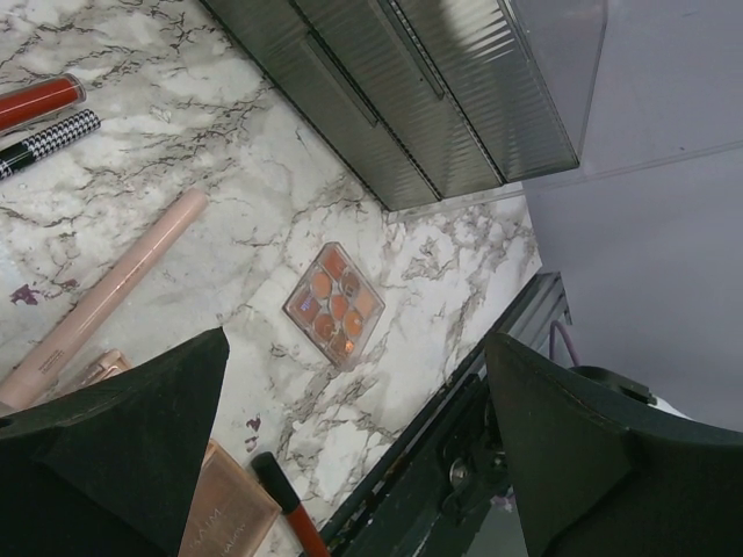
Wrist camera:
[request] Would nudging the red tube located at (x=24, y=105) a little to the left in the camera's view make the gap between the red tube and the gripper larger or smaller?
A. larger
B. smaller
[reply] A.
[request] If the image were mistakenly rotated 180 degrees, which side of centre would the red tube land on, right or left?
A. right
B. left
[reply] A.
